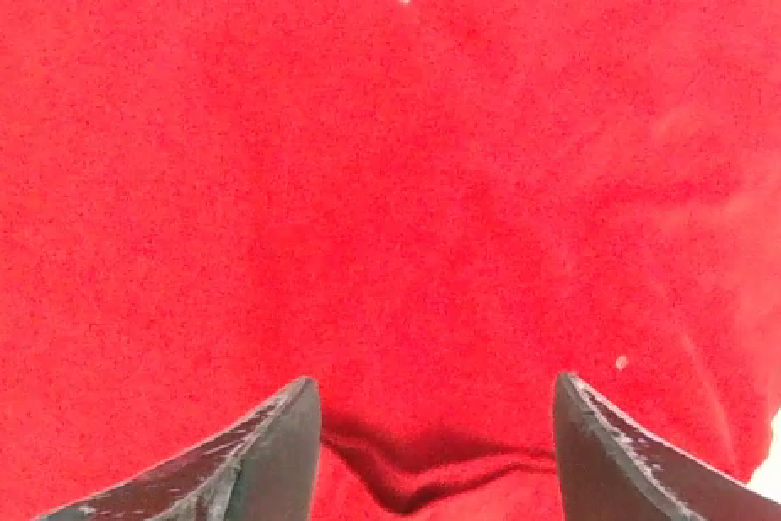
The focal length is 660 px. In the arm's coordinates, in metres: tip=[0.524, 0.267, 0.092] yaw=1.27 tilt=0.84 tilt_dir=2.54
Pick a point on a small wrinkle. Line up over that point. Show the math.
Small wrinkle: pixel (420, 476)
Spot straight below the gripper: (374, 349)
Error right in the image ≈ 0.016 m
Error up in the image ≈ -0.044 m
Image right, in the arm's axes = (cos(yaw), sin(yaw)) = (cos(1.27), sin(1.27)) = (0.296, 0.955)
Image up, in the arm's axes = (-sin(yaw), cos(yaw)) = (-0.955, 0.296)
Move = error right * image right + error up * image up = 0.016 * (0.296, 0.955) + (-0.044) * (-0.955, 0.296) = (0.047, 0.002) m
Goal = tip + move = (0.524, 0.267) + (0.047, 0.002) = (0.571, 0.269) m
Length of the move = sqrt(0.047^2 + 0.002^2) = 0.047 m
Lined up before moving (within 0.02 m)? 0.047 >= 0.02, so no
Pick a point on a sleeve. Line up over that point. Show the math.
Sleeve: pixel (726, 145)
Spot straight below the gripper: (374, 349)
Error right in the image ≈ 0.131 m
Error up in the image ≈ 0.071 m
Image right, in the arm's axes = (cos(yaw), sin(yaw)) = (cos(1.27), sin(1.27)) = (0.296, 0.955)
Image up, in the arm's axes = (-sin(yaw), cos(yaw)) = (-0.955, 0.296)
Move = error right * image right + error up * image up = 0.131 * (0.296, 0.955) + 0.071 * (-0.955, 0.296) = (-0.029, 0.146) m
Goal = tip + move = (0.524, 0.267) + (-0.029, 0.146) = (0.495, 0.413) m
Length of the move = sqrt((-0.029)^2 + 0.146^2) = 0.149 m
Lined up before moving (within 0.02 m)? 0.149 >= 0.02, so no
